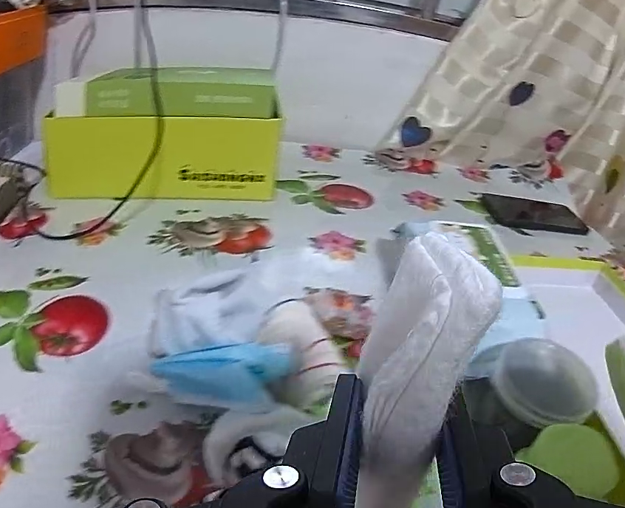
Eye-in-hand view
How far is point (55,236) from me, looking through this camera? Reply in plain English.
Around 39.8 cm.
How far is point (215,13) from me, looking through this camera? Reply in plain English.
Around 56.5 cm.
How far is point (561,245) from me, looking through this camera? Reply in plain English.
Around 52.9 cm.
